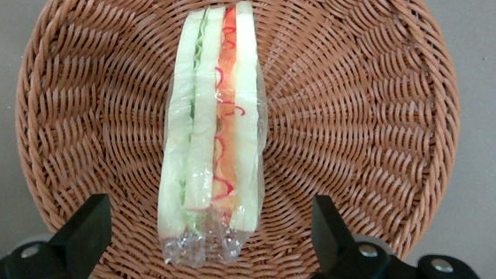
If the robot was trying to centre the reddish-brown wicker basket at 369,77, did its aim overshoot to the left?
yes

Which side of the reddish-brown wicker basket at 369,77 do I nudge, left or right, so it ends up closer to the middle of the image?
right

